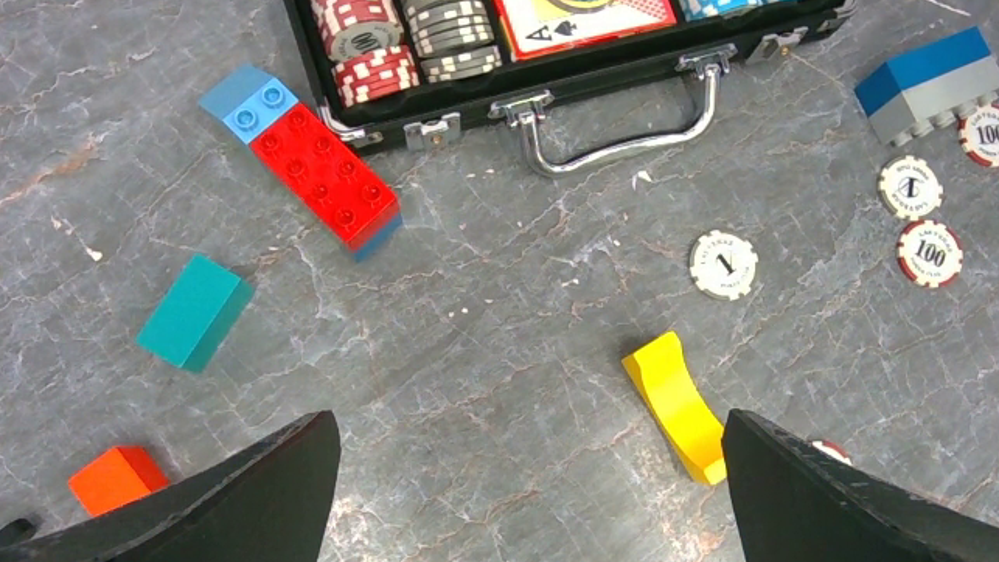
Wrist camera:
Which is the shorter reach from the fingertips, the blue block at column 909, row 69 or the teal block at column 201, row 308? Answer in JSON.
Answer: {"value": "teal block"}
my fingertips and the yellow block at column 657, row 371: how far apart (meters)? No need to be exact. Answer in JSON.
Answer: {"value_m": 0.20}
